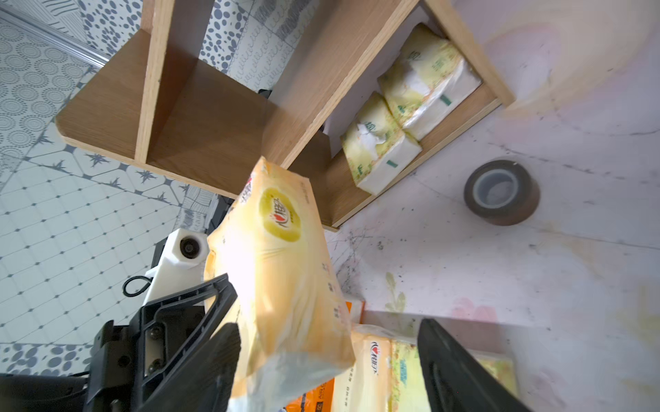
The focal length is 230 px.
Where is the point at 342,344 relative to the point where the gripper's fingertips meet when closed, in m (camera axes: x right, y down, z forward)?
(0.006, 0.008, 0.006)

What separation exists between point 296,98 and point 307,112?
0.069 metres

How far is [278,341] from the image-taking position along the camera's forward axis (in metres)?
0.089

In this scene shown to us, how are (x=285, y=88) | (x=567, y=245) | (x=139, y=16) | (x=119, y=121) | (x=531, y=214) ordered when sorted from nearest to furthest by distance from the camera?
(x=567, y=245)
(x=531, y=214)
(x=119, y=121)
(x=285, y=88)
(x=139, y=16)

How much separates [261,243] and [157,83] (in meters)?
0.202

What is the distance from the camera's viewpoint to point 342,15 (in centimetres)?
28.1

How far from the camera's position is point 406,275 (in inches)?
11.97

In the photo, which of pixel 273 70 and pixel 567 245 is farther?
pixel 273 70

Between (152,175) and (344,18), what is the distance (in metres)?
0.705

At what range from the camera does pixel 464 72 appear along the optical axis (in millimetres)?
256

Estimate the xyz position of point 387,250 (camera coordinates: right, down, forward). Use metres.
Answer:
(0.090, 0.067, 0.339)

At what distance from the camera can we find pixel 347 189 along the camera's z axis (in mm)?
431

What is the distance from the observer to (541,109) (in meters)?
0.234

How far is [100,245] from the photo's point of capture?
59.2 centimetres

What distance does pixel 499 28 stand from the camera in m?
0.299

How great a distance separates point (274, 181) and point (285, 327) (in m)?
0.082

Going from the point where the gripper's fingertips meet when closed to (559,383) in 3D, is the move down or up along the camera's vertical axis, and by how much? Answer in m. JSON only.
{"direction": "down", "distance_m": 0.077}

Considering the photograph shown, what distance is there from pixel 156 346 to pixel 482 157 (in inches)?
13.66

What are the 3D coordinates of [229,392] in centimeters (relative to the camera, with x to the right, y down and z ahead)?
(-3.7, 6.7, 8.7)

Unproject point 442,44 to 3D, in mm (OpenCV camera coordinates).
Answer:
(140, -177, 278)

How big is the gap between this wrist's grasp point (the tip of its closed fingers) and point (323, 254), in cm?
4.2

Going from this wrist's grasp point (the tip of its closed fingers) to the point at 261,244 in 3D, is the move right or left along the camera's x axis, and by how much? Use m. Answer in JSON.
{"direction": "left", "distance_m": 0.033}

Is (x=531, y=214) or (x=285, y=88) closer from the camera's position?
(x=531, y=214)

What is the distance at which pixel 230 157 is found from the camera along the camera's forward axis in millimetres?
370

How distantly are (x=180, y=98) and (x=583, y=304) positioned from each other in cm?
51.8

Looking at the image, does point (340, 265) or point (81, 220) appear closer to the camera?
point (340, 265)

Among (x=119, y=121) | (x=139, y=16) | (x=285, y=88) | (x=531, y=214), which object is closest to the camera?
(x=531, y=214)
